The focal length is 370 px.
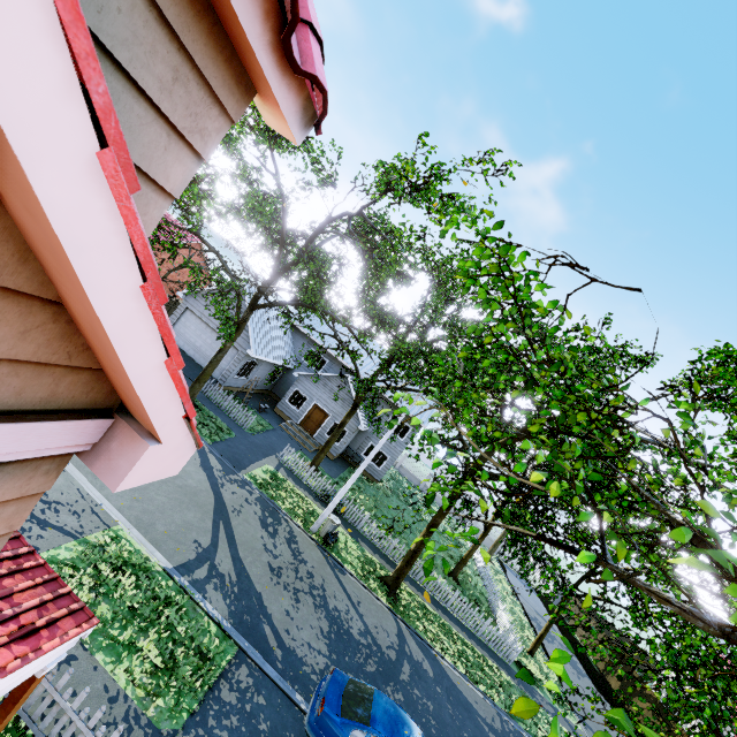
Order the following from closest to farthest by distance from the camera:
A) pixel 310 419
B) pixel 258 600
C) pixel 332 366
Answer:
pixel 258 600
pixel 310 419
pixel 332 366

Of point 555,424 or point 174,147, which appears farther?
point 555,424

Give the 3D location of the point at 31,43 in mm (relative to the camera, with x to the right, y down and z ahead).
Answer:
(-591, -571, 646)

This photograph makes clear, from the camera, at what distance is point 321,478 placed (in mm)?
22625

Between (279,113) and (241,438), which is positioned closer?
(279,113)

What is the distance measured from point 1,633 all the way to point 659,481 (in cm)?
791

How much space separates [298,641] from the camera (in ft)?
35.2

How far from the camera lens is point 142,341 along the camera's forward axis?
4.36 ft

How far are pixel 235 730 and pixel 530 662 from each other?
19.6m

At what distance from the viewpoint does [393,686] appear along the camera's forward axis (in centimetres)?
1175

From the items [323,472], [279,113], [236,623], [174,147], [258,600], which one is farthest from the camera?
[323,472]

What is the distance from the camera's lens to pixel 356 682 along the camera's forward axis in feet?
30.5

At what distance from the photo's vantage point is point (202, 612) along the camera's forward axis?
946cm

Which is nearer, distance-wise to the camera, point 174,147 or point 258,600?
point 174,147

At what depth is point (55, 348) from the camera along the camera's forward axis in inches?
54.1

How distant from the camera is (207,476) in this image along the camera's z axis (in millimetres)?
15039

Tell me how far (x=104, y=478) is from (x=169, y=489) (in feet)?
41.7

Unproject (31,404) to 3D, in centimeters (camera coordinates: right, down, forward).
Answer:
(-132, 14, 145)

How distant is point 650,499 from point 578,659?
34273 mm

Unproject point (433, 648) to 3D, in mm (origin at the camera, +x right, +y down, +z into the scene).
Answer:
(2693, 11604, 15250)

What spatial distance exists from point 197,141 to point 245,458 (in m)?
18.5

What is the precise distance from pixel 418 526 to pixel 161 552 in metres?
21.4

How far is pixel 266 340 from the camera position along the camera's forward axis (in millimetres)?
26109
